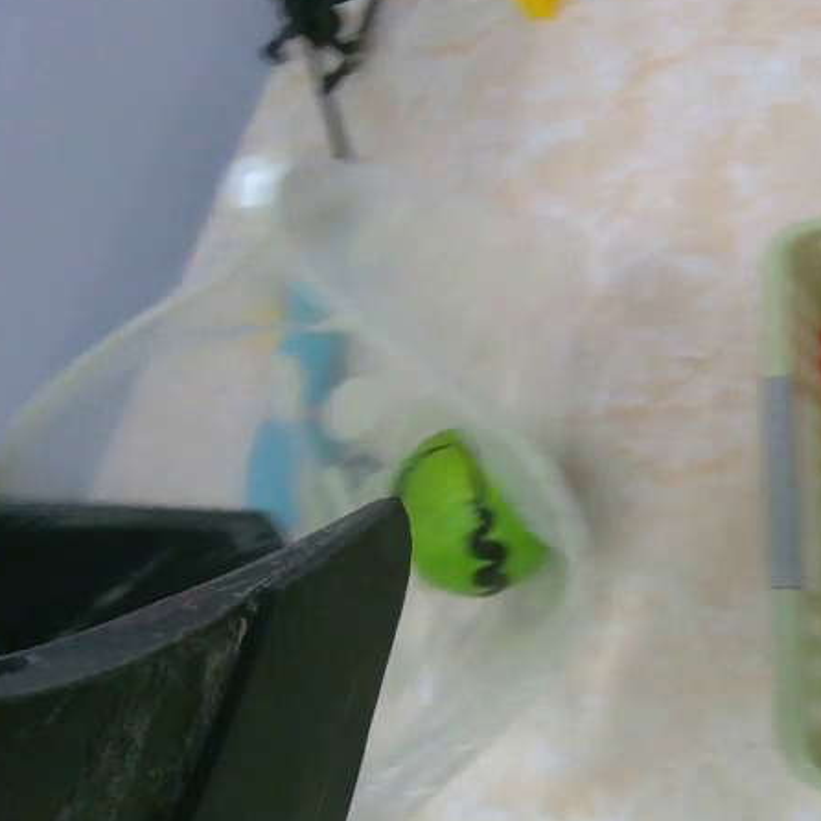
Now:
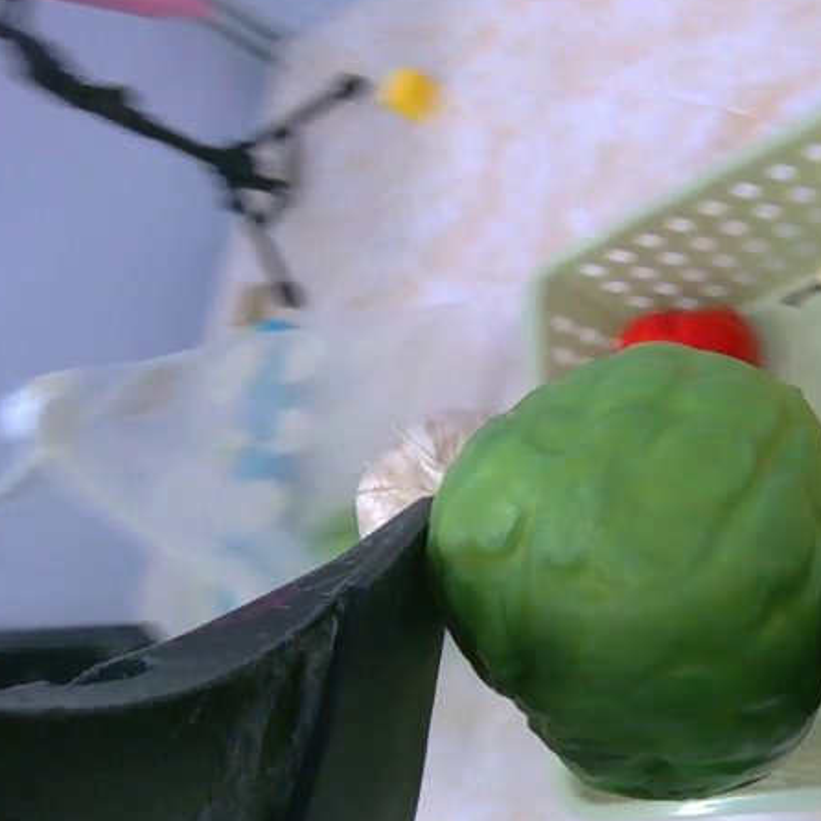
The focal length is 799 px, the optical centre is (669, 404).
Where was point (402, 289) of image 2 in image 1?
[502, 198]
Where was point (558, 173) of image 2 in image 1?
[718, 122]
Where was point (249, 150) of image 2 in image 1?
[337, 2]
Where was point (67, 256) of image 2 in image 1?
[74, 62]
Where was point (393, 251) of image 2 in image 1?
[492, 153]
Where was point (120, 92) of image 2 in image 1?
out of view
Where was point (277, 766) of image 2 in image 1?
on the gripper
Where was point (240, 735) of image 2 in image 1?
on the gripper
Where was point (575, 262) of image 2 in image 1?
out of view
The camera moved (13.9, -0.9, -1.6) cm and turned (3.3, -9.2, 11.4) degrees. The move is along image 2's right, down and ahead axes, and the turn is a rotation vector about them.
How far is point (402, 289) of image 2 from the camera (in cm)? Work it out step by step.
Match in image 1: (502, 198)
Lens distortion: small
Without the rotation = (502, 198) rotated by (-3.3, 9.2, -11.4) degrees = (602, 274)
Parallax in x = 602 - 402 = 200 px
Pixels from centre = 602 - 669 = -67 px
Depth = (focal length * move right - pixels from centre * move ahead) / parallax = (799 * 13.9 - (-67) * (-1.6)) / 200 = (11106.1 - 107.2) / 200 = 10998.9 / 200 = 55.0 cm
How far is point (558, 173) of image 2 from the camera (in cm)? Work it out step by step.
Match in image 1: (718, 122)
Lens distortion: small
Without the rotation = (718, 122) rotated by (-3.3, 9.2, -11.4) degrees = (793, 151)
Parallax in x = 793 - 558 = 235 px
Pixels from centre = 793 - 669 = 124 px
Depth = (focal length * move right - pixels from centre * move ahead) / parallax = (799 * 13.9 - 124 * (-1.6)) / 235 = (11106.1 - (-198.4)) / 235 = 11304.5 / 235 = 48.1 cm
